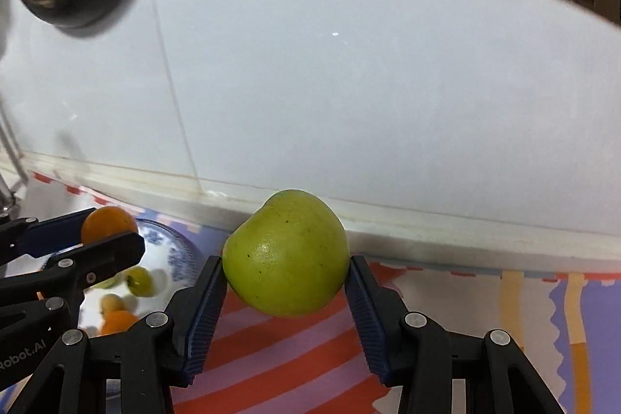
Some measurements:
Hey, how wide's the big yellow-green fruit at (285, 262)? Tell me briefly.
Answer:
Maybe 0.045 m.
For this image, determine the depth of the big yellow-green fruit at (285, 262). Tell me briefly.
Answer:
0.094 m.
